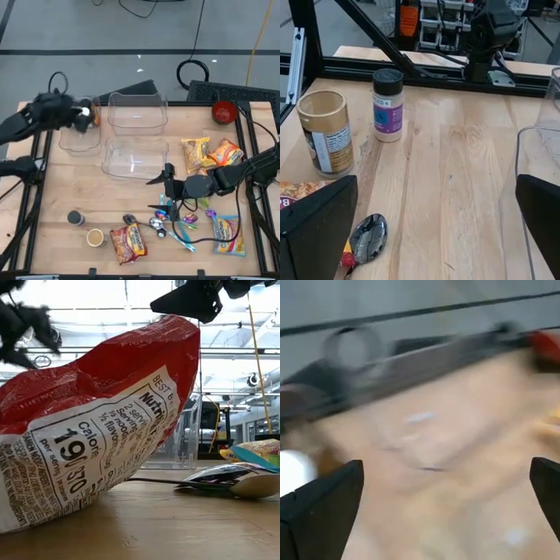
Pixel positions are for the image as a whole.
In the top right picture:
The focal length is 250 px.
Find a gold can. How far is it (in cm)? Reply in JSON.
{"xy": [324, 133], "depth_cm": 29.7}
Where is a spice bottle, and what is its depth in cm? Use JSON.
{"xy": [388, 105], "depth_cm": 36.8}
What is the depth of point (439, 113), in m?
0.490
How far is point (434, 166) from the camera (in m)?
0.386
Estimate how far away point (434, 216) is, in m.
0.321
